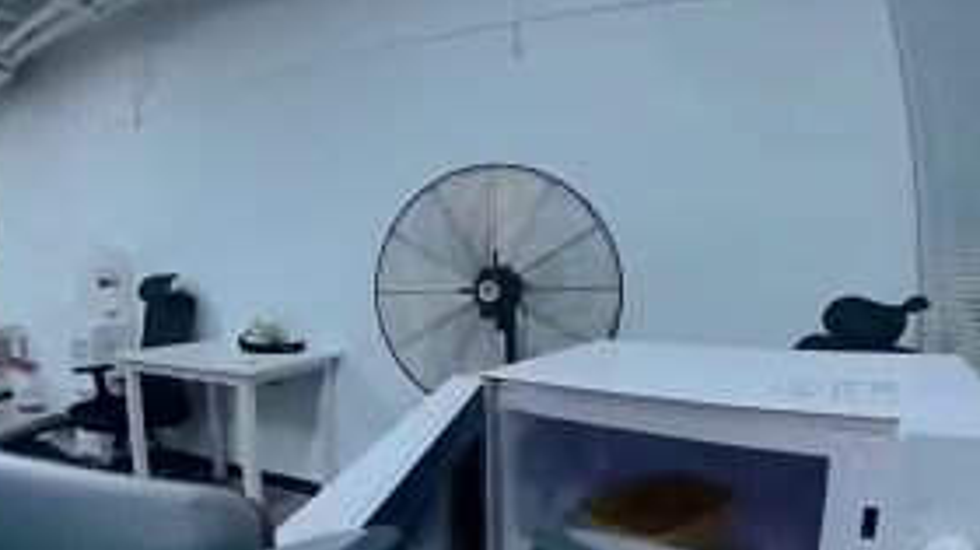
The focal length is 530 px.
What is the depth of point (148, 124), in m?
2.81
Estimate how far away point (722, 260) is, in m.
1.75
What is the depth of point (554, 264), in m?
1.55
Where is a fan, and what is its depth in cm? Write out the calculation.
Location: (498, 267)
Edge pixels: (377, 299), (608, 231)
Size in pixels = √((608 − 377)² + (299 − 231)²) = 241 px
Real size ≈ 77.1 cm
Distance = focal length × real size / size in pixels = 530 × 77.1 / 241 = 169.6 cm
